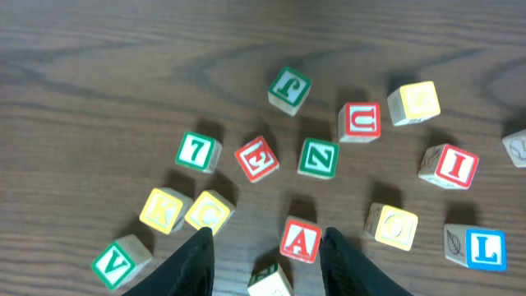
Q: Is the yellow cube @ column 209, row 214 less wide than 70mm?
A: Yes
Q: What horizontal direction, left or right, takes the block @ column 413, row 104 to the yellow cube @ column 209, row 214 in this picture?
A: Left
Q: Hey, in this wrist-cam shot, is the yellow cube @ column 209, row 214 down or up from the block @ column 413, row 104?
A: Down
